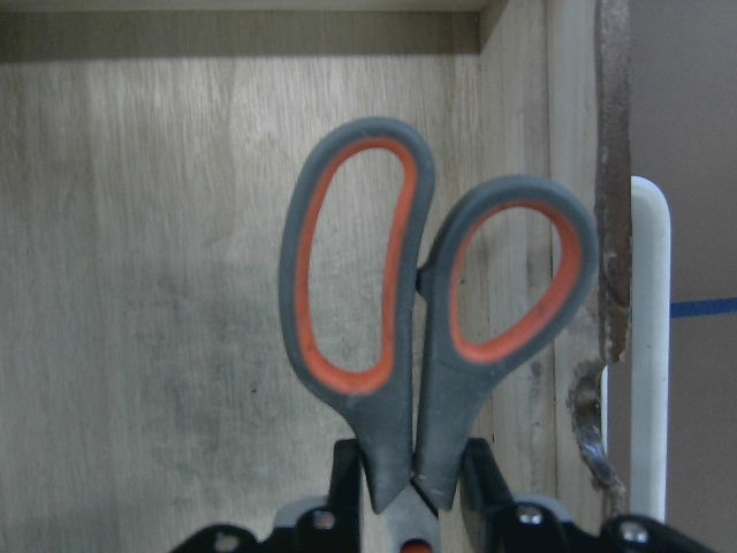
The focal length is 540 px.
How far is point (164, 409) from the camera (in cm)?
21.1
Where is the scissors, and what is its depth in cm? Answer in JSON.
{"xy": [410, 483], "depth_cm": 14.8}
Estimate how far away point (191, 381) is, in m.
0.212
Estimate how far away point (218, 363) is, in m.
0.213
